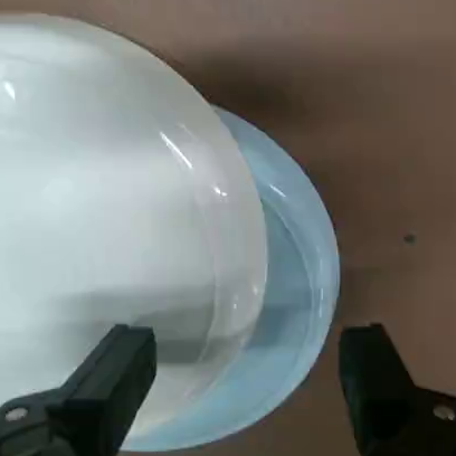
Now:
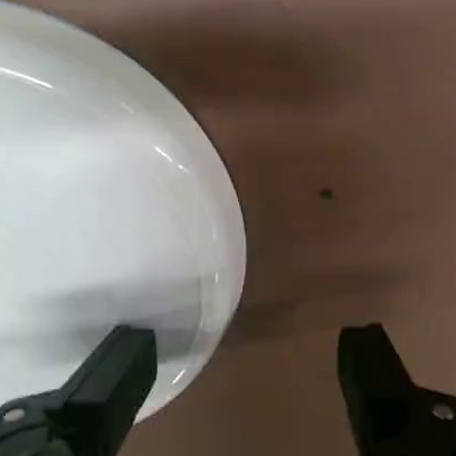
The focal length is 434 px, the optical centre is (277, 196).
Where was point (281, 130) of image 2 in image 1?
[377, 188]
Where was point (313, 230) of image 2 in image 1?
[397, 269]
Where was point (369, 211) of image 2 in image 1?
[444, 253]
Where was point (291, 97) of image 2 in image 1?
[387, 163]
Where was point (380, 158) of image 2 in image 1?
[455, 210]
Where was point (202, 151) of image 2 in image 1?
[321, 207]
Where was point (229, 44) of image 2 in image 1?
[343, 123]
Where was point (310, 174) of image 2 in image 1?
[398, 223]
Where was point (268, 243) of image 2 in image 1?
[360, 279]
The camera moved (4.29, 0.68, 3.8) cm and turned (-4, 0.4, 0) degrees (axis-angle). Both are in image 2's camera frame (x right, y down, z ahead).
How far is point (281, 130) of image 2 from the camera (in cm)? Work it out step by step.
Same point in image 1: (377, 188)
Lens distortion: small
Corrected for the turn = (377, 188) rotated by (4, -0.4, 0) degrees = (374, 158)
Shift in x = 374 - 281 = 93 px
Pixels from centre = 374 - 277 = 97 px
Depth = (focal length * move right - pixels from centre * move ahead) / shift = (434 * 4.29 - 97 * 3.8) / 93 = (1861.86 - 368.6) / 93 = 1493.26 / 93 = 16.1 cm
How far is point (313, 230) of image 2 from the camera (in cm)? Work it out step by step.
Same point in image 1: (397, 269)
Lens distortion: small
Corrected for the turn = (397, 269) rotated by (4, -0.4, 0) degrees = (393, 238)
Shift in x = 393 - 313 = 80 px
Pixels from centre = 393 - 277 = 116 px
Depth = (focal length * move right - pixels from centre * move ahead) / shift = (434 * 4.29 - 116 * 3.8) / 80 = (1861.86 - 440.8) / 80 = 1421.06 / 80 = 17.8 cm
